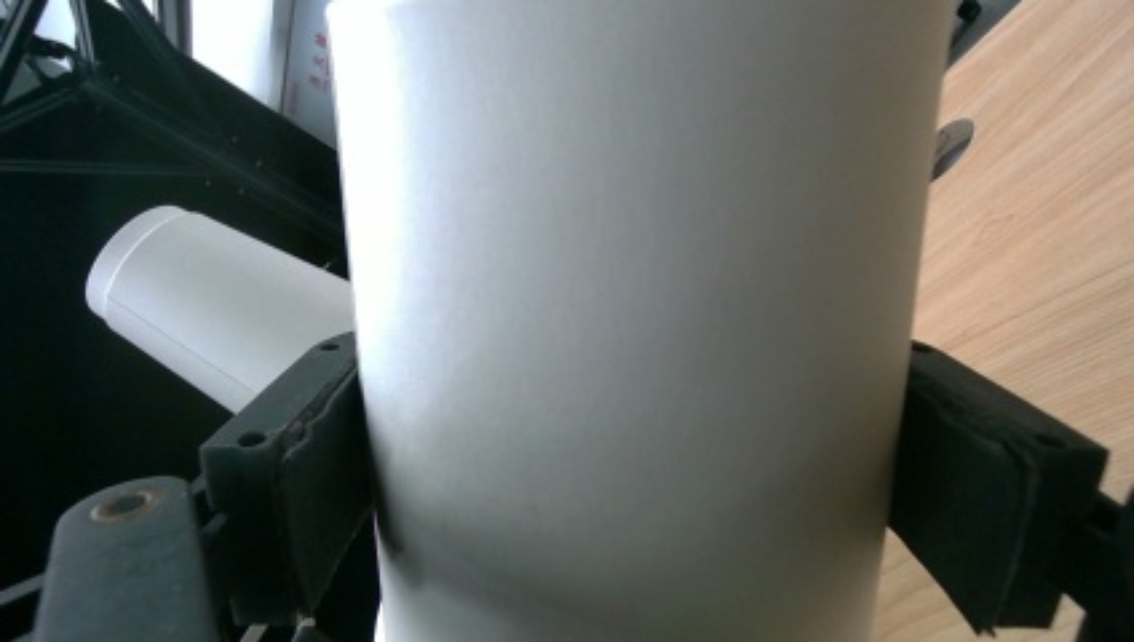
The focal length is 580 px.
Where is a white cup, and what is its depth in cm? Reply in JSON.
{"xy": [635, 167], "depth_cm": 5.3}
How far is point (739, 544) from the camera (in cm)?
6.4
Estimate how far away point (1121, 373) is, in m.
0.197
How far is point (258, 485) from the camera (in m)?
0.062
